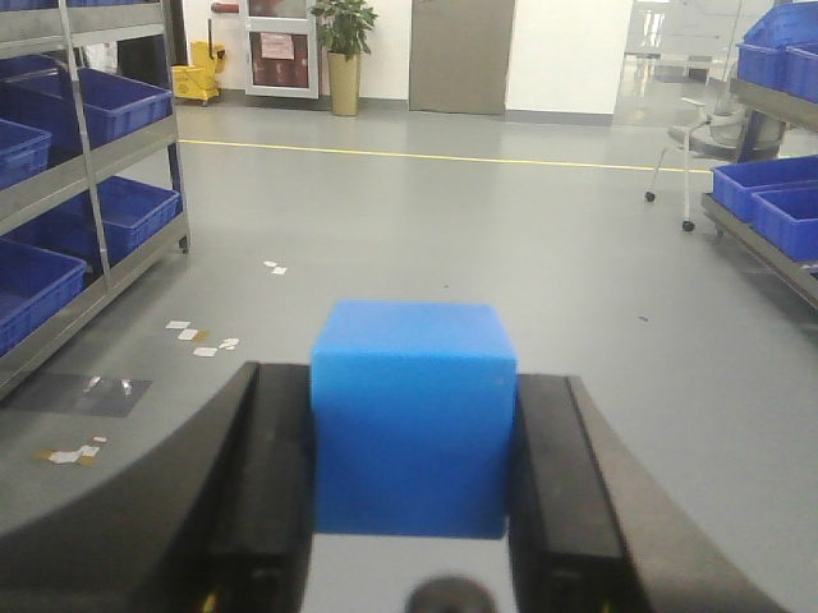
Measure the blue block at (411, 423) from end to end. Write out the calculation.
Physical size ≈ 4.1 cm
Edges: (408, 534), (415, 303)
Size in the image = sqrt((415 - 408)^2 + (534 - 303)^2) = 231 px
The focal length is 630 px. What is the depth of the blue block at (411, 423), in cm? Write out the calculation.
Depth = focal length * physical size / size in the image = 630 * 4.1 / 231 = 11.2 cm
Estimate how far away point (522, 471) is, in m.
0.092
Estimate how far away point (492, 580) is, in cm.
122.6
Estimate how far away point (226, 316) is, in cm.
214.2
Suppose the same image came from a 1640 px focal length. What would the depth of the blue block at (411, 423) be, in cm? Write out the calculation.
Depth = focal length * physical size / size in the image = 1640 * 4.1 / 231 = 29.1 cm
